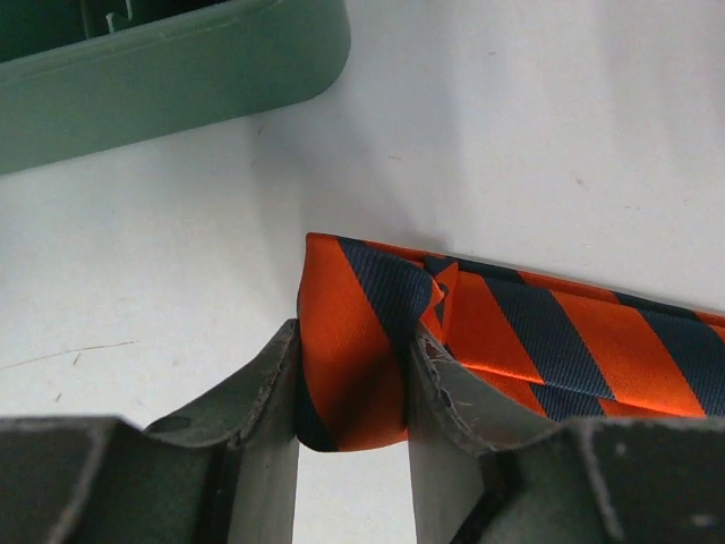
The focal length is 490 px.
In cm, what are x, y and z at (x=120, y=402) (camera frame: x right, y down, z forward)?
(-10.5, 5.7, 21.1)

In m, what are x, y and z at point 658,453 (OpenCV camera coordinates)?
(0.020, 0.012, 0.033)

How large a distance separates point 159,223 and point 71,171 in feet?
0.160

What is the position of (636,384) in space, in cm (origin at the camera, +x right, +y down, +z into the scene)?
(9.6, 3.9, 16.9)

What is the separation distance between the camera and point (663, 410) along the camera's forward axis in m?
0.167

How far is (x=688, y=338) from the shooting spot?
0.168 meters

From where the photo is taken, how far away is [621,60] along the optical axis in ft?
0.599

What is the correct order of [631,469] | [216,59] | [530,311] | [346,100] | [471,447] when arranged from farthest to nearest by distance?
[346,100], [530,311], [216,59], [471,447], [631,469]

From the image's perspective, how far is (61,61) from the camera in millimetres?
126

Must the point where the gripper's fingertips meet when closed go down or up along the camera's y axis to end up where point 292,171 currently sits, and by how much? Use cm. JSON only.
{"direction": "up", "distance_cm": 5.9}

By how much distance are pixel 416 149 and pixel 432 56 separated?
0.124 ft

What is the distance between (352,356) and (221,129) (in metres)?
0.131

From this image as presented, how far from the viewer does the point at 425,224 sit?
0.631ft

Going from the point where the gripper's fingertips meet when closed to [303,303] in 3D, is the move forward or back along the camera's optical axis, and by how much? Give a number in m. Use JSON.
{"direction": "back", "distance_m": 0.021}

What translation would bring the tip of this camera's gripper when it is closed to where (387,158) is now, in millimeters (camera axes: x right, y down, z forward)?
(12, -64, 46)

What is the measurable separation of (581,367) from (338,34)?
0.146 meters

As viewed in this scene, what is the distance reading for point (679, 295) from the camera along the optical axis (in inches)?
7.01

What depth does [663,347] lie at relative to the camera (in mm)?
168

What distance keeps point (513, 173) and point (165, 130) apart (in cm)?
14.1

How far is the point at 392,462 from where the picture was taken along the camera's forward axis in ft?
0.633

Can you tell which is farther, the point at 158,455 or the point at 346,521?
the point at 346,521

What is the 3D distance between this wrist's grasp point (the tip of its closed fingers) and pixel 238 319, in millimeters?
74

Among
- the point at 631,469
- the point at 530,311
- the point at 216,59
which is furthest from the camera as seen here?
the point at 530,311

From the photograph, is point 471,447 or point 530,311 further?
point 530,311

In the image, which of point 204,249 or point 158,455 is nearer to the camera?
point 158,455

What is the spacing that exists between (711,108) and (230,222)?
0.625 feet

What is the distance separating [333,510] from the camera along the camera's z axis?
19.6cm
